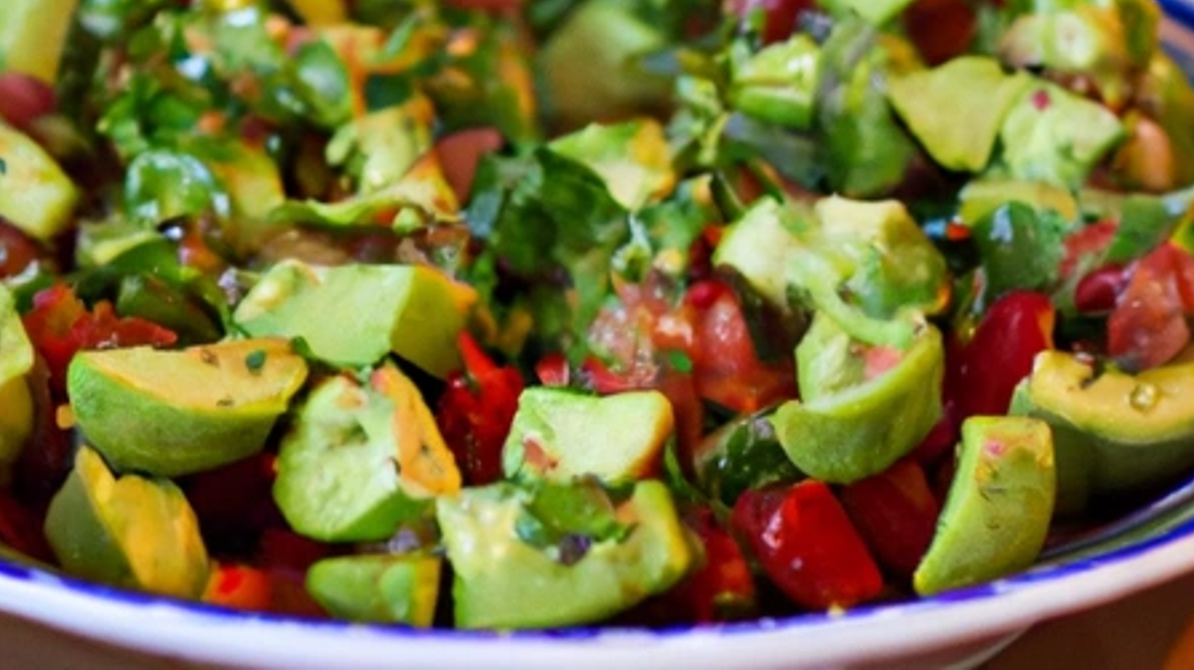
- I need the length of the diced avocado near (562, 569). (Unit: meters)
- roughly 0.027 meters
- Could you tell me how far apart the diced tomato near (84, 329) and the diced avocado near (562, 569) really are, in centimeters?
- roughly 7.1 centimeters
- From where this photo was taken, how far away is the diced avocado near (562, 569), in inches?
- roughly 14.4 inches
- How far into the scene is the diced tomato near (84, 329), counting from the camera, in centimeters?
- roughly 40.1 centimeters
